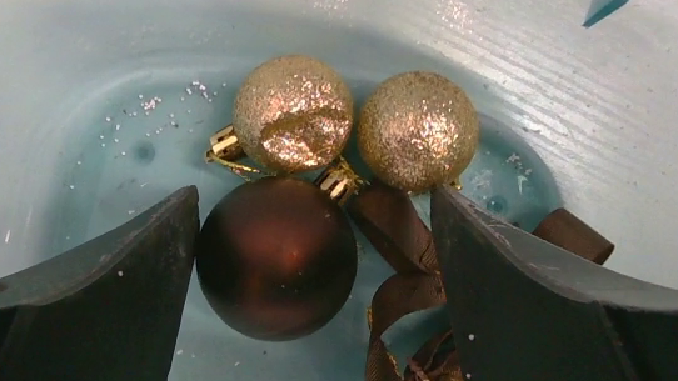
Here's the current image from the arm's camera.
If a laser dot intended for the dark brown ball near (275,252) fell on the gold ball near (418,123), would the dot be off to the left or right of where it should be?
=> right
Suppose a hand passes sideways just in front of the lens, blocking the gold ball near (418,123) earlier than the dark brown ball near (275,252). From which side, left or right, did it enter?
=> right
